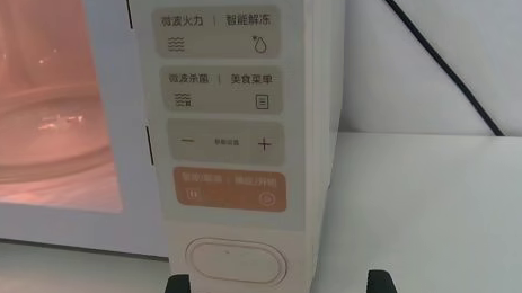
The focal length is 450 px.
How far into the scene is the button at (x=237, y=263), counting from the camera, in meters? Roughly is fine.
Looks like 0.25 meters.
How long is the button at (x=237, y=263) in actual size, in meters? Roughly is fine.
About 0.06 meters.
